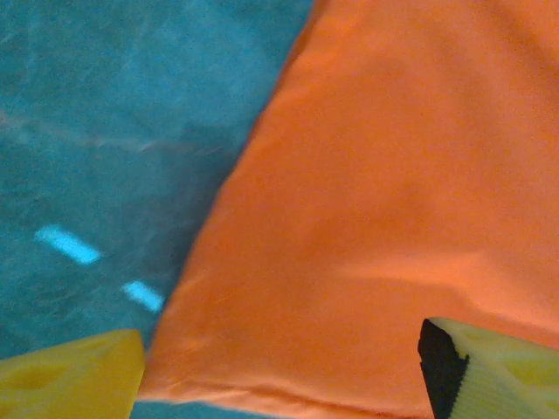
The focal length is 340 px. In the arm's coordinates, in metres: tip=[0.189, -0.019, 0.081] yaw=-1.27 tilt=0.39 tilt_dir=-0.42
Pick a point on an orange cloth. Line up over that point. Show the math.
Orange cloth: pixel (389, 200)
Where the gripper would land: (242, 264)
Gap right in the image ≈ 0.075 m
Gap up in the image ≈ 0.026 m
Image right, in the arm's axes = (cos(yaw), sin(yaw)) = (cos(-1.27), sin(-1.27)) = (0.296, -0.955)
Image up, in the arm's axes = (-sin(yaw), cos(yaw)) = (0.955, 0.296)
Move = gap right × image right + gap up × image up = 0.075 × (0.296, -0.955) + 0.026 × (0.955, 0.296) = (0.047, -0.064) m
Goal = tip + move = (0.189, -0.019) + (0.047, -0.064) = (0.236, -0.083) m
Distance to move = √(0.047² + (-0.064)²) = 0.079 m
Lined up before moving (within 0.02 m)? 0.079 ≥ 0.02, so no
